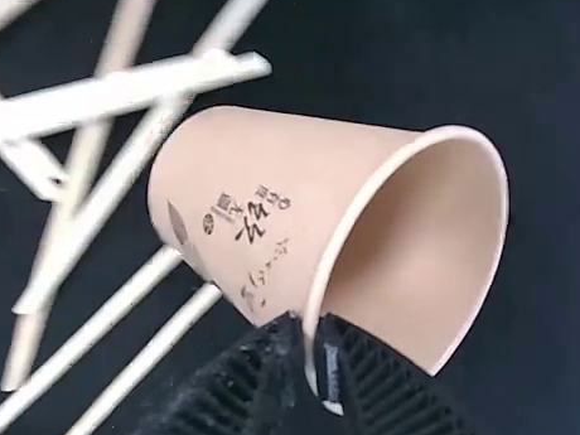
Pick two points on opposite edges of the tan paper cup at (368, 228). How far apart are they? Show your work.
Actual size ≈ 12.8 cm
Endpoints: (151, 169), (497, 264)
Size in the image = √((497 - 151)² + (264 - 169)²) = 359 px
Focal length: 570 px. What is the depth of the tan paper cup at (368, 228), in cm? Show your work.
Depth = focal length · actual size / size in the image = 570 · 12.8 / 359 = 20.3 cm
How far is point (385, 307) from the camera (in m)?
0.195
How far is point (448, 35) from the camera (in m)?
0.259
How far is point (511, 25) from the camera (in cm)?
26.9
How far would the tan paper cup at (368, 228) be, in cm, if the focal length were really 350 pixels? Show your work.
Depth = focal length · actual size / size in the image = 350 · 12.8 / 359 = 12.5 cm
